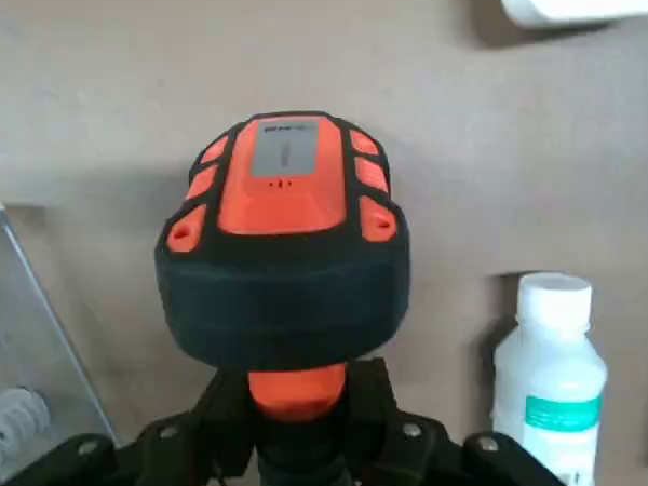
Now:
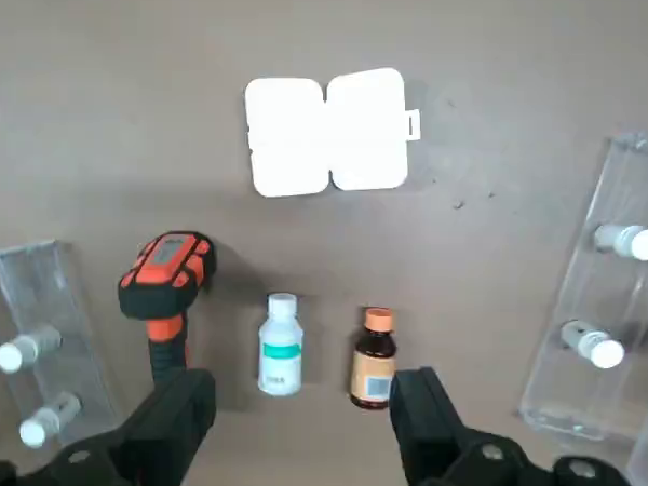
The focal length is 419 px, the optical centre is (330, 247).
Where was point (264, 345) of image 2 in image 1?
[523, 395]
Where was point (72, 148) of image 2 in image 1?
out of view
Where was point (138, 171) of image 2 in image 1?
[186, 12]
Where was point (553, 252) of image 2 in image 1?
out of view
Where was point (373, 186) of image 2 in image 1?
out of view
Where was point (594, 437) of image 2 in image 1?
out of view
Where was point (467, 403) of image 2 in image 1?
out of view
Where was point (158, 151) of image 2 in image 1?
out of view
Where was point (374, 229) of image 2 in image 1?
out of view
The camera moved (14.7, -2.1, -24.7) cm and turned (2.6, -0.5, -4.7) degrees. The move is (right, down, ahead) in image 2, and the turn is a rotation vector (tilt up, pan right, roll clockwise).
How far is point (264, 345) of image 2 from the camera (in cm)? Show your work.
In image 1: (523, 395)
Lens distortion: small
Without the rotation = (523, 395) rotated by (-2.6, 0.5, 4.7) degrees = (517, 433)
Shift in x = 517 - 264 = 253 px
Pixels from centre = 517 - 330 = 187 px
Depth = (focal length * move right - pixels from centre * move ahead) / shift = (419 * 14.7 - 187 * (-24.7)) / 253 = (6159.3 - (-4618.9)) / 253 = 10778.2 / 253 = 42.6 cm
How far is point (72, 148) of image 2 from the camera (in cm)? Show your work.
In image 1: out of view, so can't triangulate
Estimated depth ≈ 43.5 cm
